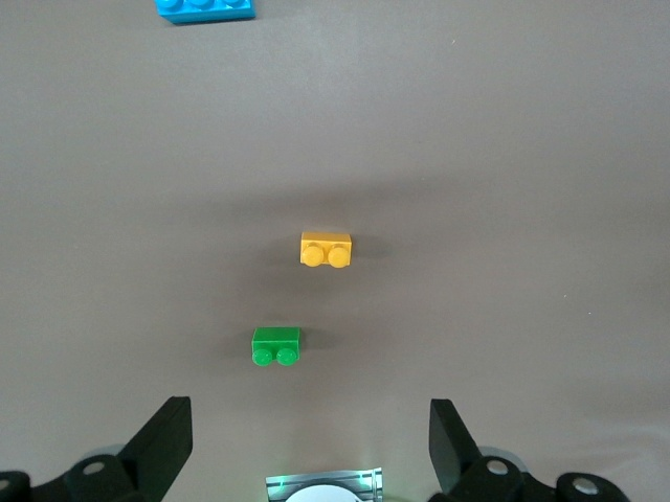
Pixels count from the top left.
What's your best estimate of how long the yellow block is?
Around 6.2 centimeters.
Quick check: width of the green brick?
Around 4.5 centimeters.
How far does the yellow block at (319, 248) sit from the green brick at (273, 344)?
Around 15.4 centimeters.
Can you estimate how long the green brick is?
Around 6.5 centimeters.
